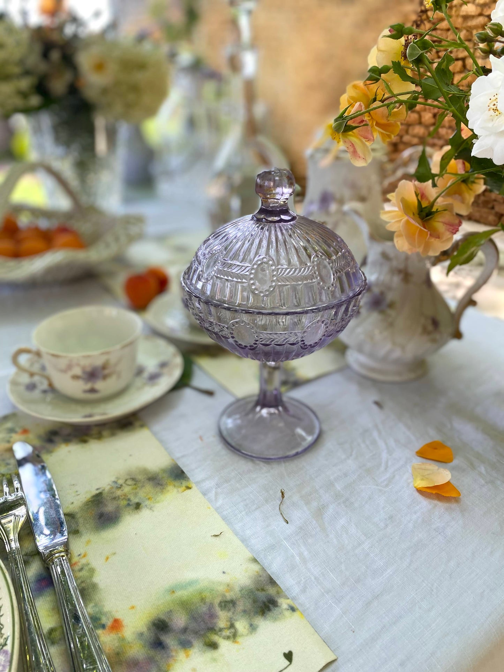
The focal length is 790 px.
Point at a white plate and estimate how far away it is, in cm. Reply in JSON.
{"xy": [110, 408], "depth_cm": 66.3}
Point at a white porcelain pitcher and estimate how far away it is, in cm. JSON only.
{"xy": [403, 311], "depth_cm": 68.3}
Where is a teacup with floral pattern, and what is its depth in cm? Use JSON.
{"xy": [86, 350], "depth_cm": 72.3}
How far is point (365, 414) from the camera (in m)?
0.666
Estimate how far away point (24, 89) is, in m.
0.990
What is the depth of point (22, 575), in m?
0.512
